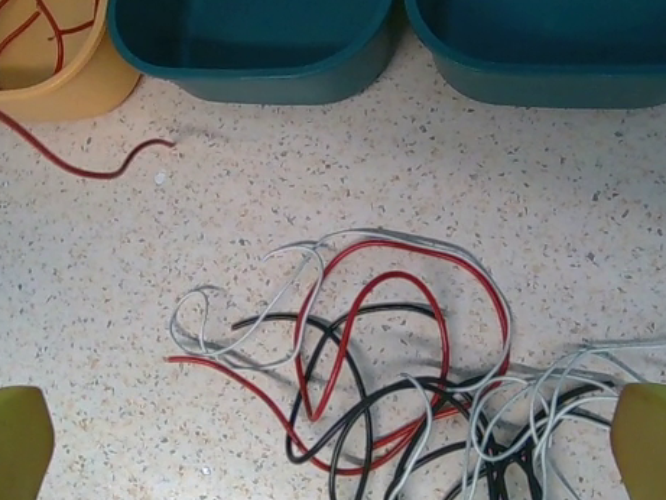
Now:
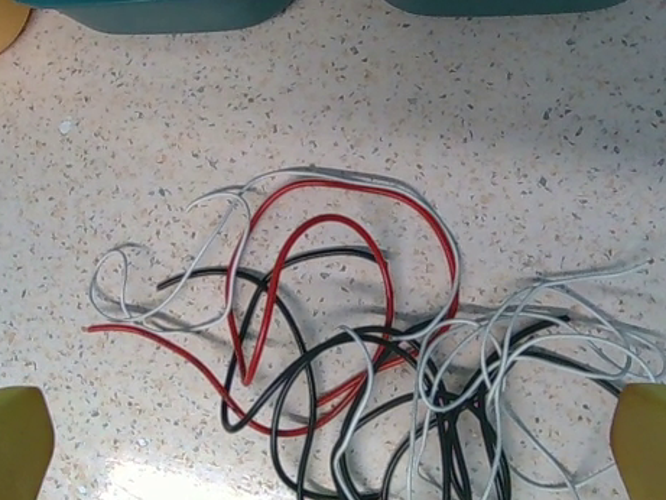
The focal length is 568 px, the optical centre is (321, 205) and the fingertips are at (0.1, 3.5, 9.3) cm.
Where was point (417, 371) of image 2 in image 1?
[470, 422]
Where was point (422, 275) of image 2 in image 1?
[476, 334]
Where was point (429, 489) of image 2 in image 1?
out of view
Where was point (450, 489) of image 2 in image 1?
out of view
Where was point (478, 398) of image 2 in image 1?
[526, 452]
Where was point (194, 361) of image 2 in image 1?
[262, 396]
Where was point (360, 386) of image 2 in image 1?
[414, 433]
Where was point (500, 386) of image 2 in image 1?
[547, 443]
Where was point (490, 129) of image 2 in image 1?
[543, 206]
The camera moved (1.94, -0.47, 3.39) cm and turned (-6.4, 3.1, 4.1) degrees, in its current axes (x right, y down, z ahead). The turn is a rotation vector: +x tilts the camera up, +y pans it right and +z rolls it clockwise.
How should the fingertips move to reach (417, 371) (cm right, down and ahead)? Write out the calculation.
In image 1: (470, 422)
Lens distortion: small
Without the rotation = (470, 422) rotated by (6.4, -3.1, -4.1) degrees = (445, 340)
Disparity in y = 340 − 371 = -31 px
Pixels from centre = 340 − 205 = 135 px
Depth = (focal length × move down − pixels from centre × move ahead) ÷ disparity = (568 × (-0.47) − 135 × 3.39) ÷ (-31) = (-266.96 − 457.65) ÷ (-31) = -724.61 ÷ (-31) = 23.4 cm
Right of the camera = (x − centre x) × depth ÷ focal length = (417 − 321) × 23.4 ÷ 568 = 4.0 cm
Down from the camera = (y − centre y) × depth ÷ focal length = (371 − 205) × 23.4 ÷ 568 = 6.8 cm
Offset = (right, down, depth) − fingertips = (4.0, 6.8, 23.4) − (0.1, 3.5, 9.3) = (3.9, 3.3, 14.1) cm
Between the fingers? no
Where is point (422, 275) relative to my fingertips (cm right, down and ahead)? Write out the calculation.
In image 1: (476, 334)
Lens distortion: small
Without the rotation = (476, 334) rotated by (6.4, -3.1, -4.1) degrees = (447, 258)
Disparity in x = 447 − 422 = 25 px
Pixels from centre = 447 − 321 = 126 px
Depth = (focal length × move right − pixels from centre × move ahead) ÷ disparity = (568 × 1.94 − 126 × 3.39) ÷ 25 = (1101.92 − 427.14) ÷ 25 = 674.78 ÷ 25 = 27.0 cm
Right of the camera = (x − centre x) × depth ÷ focal length = (422 − 321) × 27.0 ÷ 568 = 4.8 cm
Down from the camera = (y − centre y) × depth ÷ focal length = (275 − 205) × 27.0 ÷ 568 = 3.3 cm
Offset = (right, down, depth) − fingertips = (4.8, 3.3, 27.0) − (0.1, 3.5, 9.3) = (4.7, -0.2, 17.7) cm
Between the fingers? no
